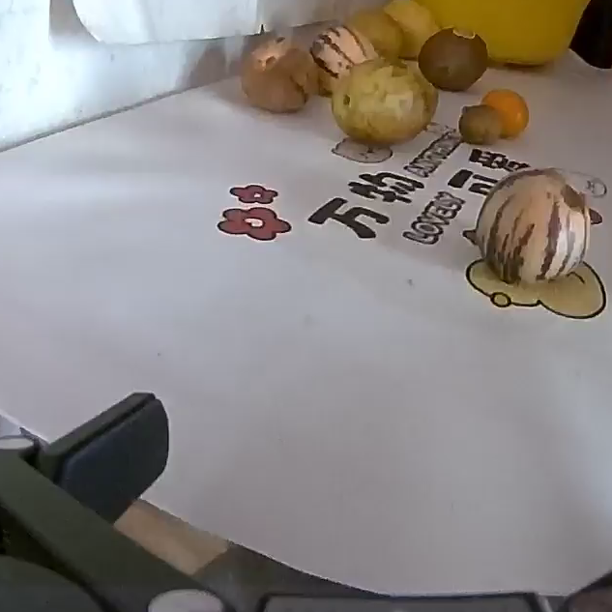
Estimate the true distance between the striped melon @ (532, 230) and the yellow bowl @ (526, 16). Measure in metres. Just the number.
=> 0.43
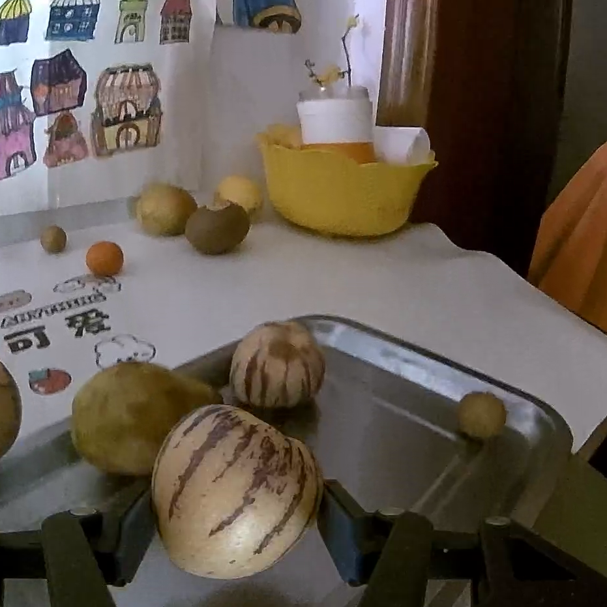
Estimate the true distance between the small orange @ (103, 255) and the steel tray @ (379, 429). Measure in metres. Just the number.
=> 0.28
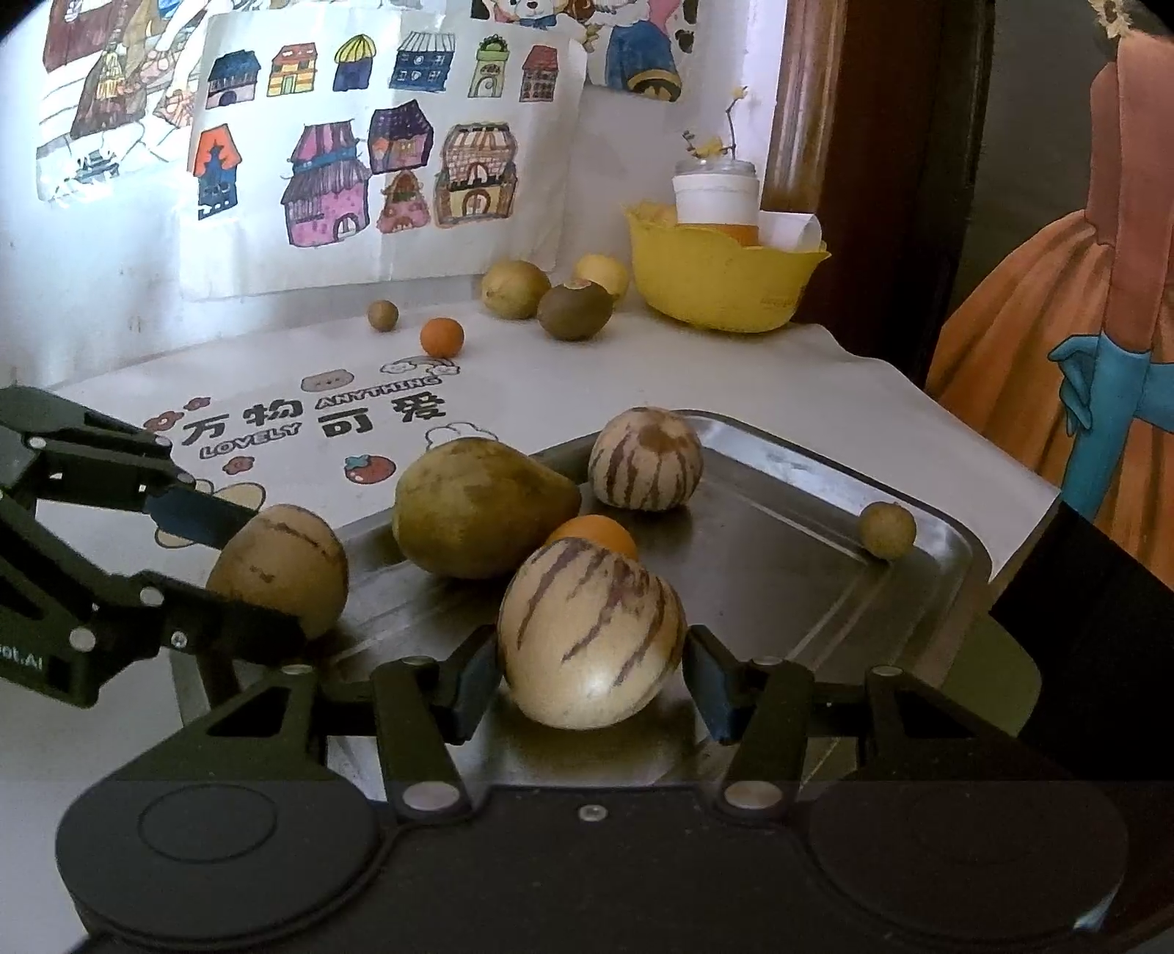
Estimate the true distance between the yellow bowl @ (695, 273) and the steel tray @ (764, 558). Measure in metres. Just the number.
=> 0.31
